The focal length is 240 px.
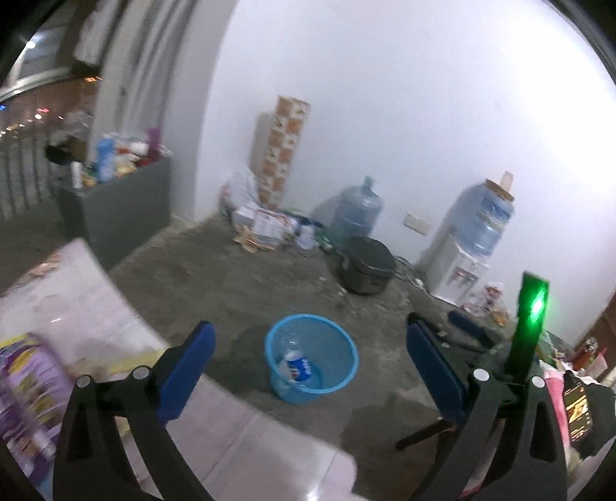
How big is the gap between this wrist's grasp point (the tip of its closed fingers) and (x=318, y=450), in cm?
17.3

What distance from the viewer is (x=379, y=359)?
0.874 metres

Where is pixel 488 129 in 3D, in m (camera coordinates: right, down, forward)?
(1.094, -0.783, 0.959)

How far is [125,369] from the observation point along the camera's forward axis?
18.9cm

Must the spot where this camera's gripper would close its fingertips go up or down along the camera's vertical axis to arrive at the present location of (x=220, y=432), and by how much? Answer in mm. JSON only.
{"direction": "down", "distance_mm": 139}

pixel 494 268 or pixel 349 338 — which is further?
pixel 494 268

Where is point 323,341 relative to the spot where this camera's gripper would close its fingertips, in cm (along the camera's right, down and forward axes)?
(4.7, 21.9, 56.3)

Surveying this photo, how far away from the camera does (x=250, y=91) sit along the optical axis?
1134 millimetres

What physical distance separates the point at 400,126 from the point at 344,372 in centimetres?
131.4

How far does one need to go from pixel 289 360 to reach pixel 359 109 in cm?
136.0

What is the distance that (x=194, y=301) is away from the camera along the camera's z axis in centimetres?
85.3

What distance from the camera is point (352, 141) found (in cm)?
130.7

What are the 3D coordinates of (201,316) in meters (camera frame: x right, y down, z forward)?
(-0.402, 0.217, 0.809)

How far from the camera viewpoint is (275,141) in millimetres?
1300

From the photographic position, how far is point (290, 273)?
116.6cm

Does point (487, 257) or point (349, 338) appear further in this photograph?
point (487, 257)

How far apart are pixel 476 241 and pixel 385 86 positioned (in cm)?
105.1

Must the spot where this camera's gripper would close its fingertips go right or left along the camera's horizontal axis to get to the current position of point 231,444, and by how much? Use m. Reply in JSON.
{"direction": "left", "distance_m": 0.075}

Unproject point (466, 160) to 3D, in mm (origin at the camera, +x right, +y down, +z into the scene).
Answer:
(966, -599, 1117)

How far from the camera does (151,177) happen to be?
2.943ft

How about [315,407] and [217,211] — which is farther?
[217,211]

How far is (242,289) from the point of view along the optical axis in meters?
0.987

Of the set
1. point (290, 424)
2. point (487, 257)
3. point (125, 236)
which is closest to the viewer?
point (290, 424)

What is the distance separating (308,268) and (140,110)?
133.3 centimetres

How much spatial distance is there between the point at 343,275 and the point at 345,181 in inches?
24.96

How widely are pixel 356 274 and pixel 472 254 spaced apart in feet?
2.444

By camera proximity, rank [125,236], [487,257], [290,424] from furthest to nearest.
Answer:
[487,257] > [125,236] > [290,424]
